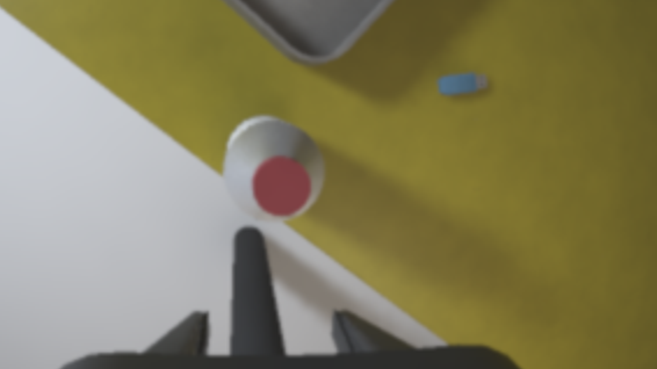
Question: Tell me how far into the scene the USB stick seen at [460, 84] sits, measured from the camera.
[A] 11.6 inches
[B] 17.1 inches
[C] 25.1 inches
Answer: [B]

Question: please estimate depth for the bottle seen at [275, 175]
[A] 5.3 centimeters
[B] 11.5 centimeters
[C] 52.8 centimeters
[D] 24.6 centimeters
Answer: [D]

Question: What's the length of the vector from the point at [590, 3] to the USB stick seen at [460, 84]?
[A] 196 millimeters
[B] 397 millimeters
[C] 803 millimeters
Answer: [A]

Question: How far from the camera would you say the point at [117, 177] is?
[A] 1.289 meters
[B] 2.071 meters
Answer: [A]

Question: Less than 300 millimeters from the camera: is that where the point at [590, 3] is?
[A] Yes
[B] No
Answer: [B]

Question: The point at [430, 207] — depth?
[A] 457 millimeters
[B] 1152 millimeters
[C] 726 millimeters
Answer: [A]

